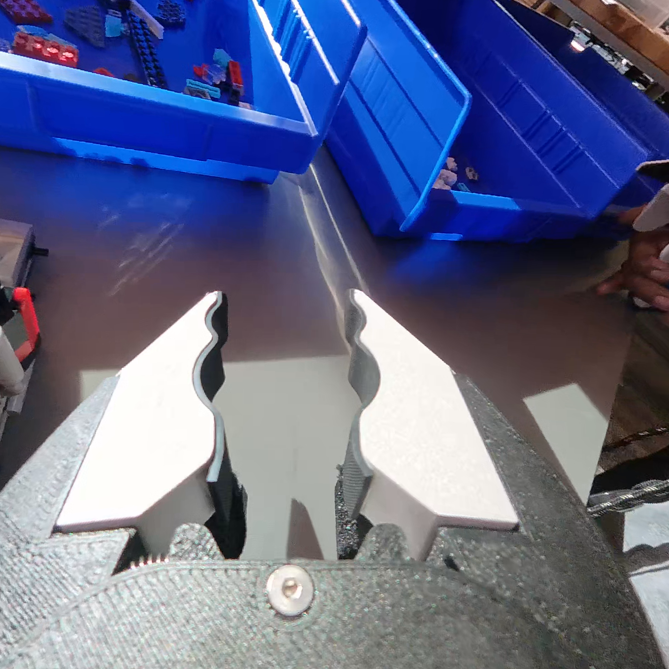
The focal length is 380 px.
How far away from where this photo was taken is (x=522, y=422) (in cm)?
25.4

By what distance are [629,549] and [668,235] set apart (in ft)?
0.90

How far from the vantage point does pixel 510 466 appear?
0.07 m

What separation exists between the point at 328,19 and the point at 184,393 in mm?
225

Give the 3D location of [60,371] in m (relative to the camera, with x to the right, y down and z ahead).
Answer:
(-0.110, 0.015, 0.138)

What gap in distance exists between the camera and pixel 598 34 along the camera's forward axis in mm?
1170

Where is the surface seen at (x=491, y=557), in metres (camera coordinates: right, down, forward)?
(0.023, 0.034, 0.061)

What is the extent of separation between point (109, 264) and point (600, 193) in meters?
0.37

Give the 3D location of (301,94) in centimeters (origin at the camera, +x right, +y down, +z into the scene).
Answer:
(-2.3, -14.5, 23.0)

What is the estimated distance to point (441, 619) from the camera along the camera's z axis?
50mm

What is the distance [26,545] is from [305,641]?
4.5cm

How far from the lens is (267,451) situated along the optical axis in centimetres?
16.4

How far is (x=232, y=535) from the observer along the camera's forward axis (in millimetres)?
140

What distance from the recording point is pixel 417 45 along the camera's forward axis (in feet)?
0.72

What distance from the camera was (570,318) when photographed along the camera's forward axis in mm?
355

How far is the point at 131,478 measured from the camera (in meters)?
0.06

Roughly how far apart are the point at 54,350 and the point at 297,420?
109mm
